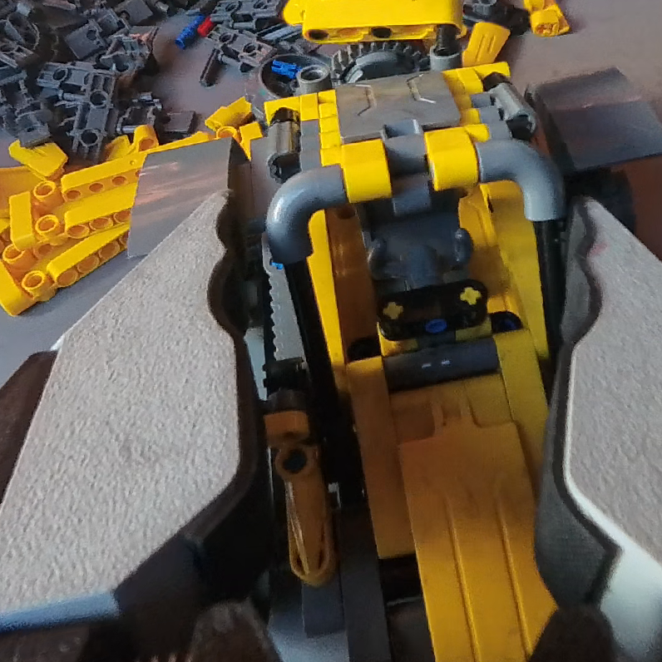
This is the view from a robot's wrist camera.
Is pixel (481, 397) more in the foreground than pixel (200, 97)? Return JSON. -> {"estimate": true}
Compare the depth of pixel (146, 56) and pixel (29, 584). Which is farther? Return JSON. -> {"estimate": "pixel (146, 56)"}
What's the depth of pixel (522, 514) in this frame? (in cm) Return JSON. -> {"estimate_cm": 12.7}
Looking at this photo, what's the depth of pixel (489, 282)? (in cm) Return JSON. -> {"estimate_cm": 15.2}
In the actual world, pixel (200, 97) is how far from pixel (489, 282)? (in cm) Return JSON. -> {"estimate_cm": 17.4}
